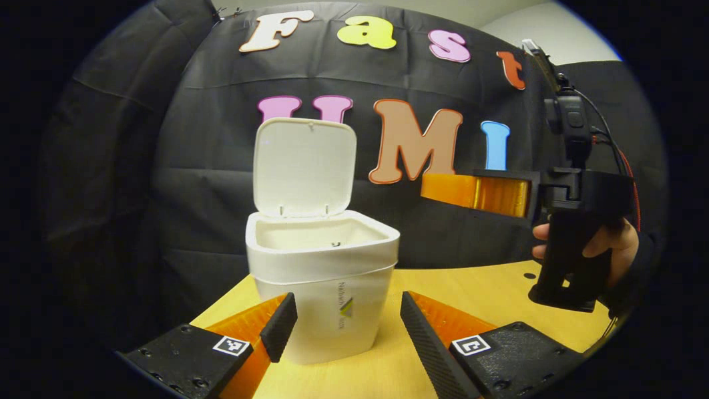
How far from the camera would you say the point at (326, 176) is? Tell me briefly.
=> 38.8 cm or so.
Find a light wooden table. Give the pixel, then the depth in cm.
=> (478, 293), 46.7 cm
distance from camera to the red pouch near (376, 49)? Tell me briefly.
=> This photo doesn't show any red pouch.
